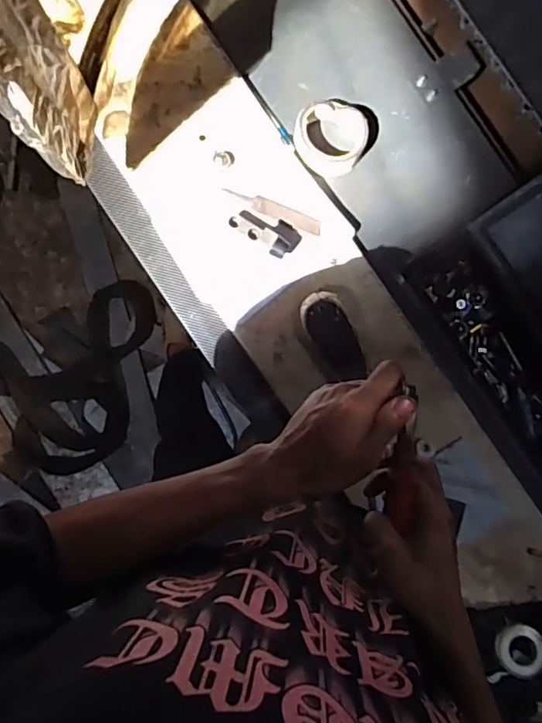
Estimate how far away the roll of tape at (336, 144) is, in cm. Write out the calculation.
Edge pixels: (331, 99), (331, 178)
Physical size ≈ 11.1 cm
Size in pixels = 178 - 99 = 79 px
Focal length ≈ 550 px
Depth = focal length * physical size / size in pixels = 550 * 11.1 / 79 = 77.3 cm
